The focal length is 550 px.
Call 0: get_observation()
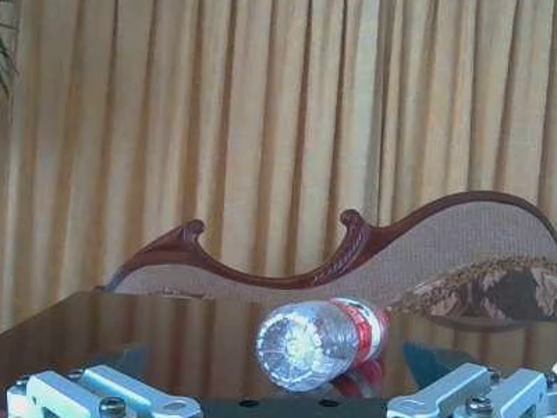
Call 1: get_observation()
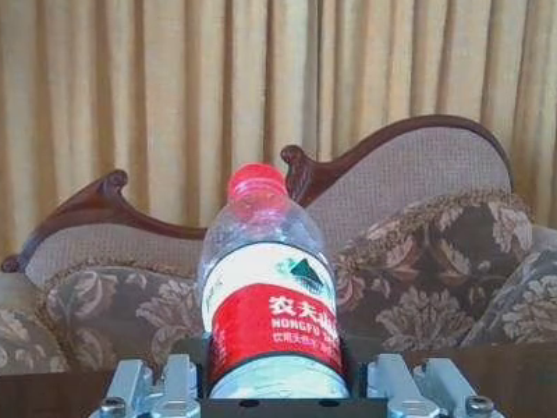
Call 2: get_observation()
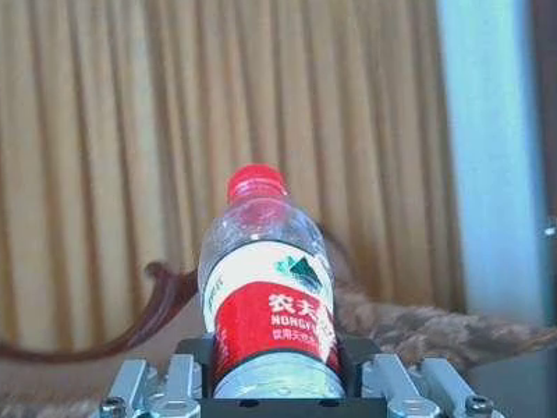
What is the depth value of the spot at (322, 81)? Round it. Approx. 292cm
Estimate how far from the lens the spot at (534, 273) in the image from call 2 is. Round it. Approx. 237cm
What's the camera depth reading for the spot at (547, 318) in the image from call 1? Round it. Approx. 129cm
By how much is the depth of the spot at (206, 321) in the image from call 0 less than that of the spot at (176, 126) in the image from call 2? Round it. 191cm
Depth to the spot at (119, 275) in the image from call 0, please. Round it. Approx. 190cm
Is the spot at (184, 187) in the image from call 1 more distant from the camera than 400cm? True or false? False
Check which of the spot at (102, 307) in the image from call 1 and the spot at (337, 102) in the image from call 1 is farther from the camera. The spot at (337, 102) in the image from call 1
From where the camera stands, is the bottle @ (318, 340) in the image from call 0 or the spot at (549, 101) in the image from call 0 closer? The bottle @ (318, 340) in the image from call 0
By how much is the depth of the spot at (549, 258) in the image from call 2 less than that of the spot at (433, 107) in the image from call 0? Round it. 37cm
